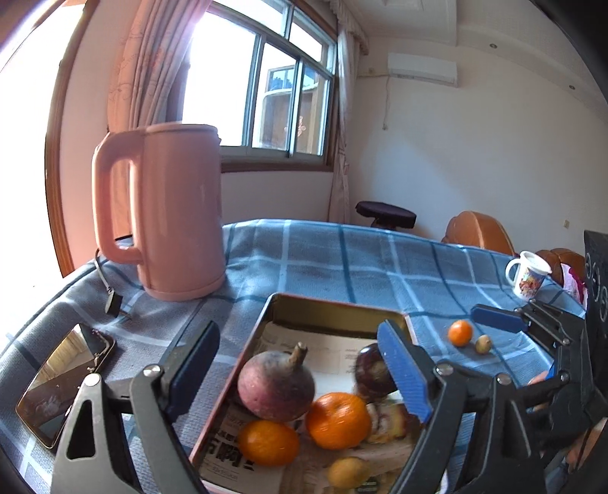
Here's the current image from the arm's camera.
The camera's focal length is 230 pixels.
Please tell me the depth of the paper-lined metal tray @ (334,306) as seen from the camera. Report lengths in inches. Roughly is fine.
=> 9 inches or so.
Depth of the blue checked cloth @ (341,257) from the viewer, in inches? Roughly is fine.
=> Around 16 inches.
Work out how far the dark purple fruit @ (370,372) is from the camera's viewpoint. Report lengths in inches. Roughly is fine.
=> Close to 6 inches.
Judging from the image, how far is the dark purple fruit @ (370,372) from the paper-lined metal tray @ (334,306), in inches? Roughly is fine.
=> The distance is about 4 inches.
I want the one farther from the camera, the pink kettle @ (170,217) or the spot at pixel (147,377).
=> The pink kettle @ (170,217) is the more distant one.
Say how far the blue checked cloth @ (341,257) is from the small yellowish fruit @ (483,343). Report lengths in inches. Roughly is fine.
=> approx 11 inches
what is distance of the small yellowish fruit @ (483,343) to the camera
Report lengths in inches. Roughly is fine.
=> The camera is 8 inches from the small yellowish fruit @ (483,343).
